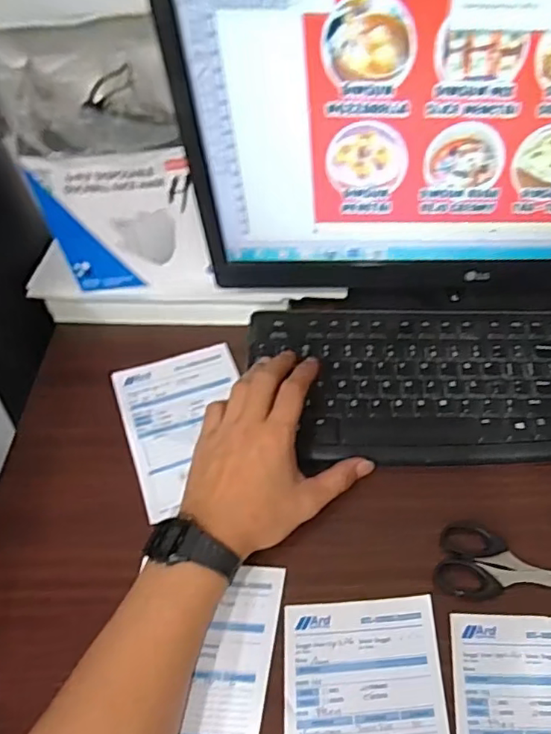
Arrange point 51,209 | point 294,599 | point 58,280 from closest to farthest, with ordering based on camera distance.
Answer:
point 294,599 < point 51,209 < point 58,280

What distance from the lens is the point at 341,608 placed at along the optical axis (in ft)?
1.229

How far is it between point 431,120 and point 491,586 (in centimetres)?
32.5

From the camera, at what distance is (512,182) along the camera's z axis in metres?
0.416

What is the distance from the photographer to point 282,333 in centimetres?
52.8

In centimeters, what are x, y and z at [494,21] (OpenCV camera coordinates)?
(13.5, -20.0, 35.6)

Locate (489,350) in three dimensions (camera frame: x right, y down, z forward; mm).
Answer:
(194, -12, 486)

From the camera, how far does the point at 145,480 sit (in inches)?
18.57

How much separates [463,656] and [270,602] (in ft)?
0.462

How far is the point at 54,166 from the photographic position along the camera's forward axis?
1.580 feet

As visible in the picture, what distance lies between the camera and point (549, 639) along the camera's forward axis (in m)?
0.338

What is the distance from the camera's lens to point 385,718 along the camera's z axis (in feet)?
1.059

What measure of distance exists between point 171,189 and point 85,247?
9.5cm

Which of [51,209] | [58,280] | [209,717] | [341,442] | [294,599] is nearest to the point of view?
[209,717]

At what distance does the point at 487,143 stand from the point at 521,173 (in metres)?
0.035

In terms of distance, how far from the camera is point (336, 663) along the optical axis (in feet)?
1.150

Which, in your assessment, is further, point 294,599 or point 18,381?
point 18,381

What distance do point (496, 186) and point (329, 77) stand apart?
5.46 inches

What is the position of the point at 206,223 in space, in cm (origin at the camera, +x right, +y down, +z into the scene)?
(-4.6, -10.1, 46.9)

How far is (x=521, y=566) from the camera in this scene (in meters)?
0.375

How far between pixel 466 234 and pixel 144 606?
35.8 centimetres

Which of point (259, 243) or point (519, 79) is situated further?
point (259, 243)

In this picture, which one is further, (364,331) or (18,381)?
(18,381)
